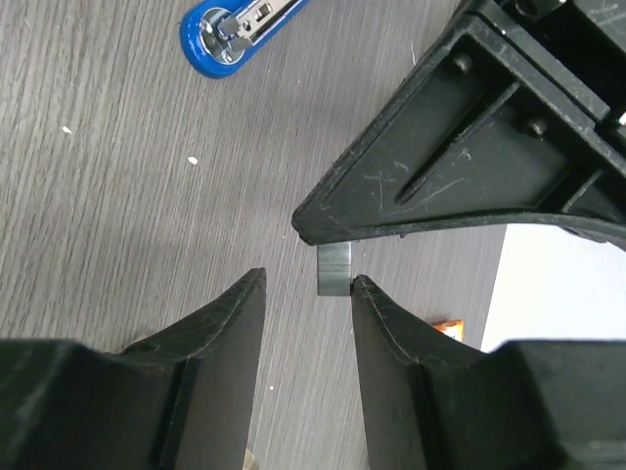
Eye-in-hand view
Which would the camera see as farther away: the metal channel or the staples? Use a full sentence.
Ranking the metal channel and the staples by depth, the farther comes out as the metal channel.
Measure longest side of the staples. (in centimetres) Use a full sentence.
From one end to the other, the staples is roughly 2.0 centimeters.
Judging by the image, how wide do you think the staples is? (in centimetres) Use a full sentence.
The staples is roughly 1.2 centimeters across.
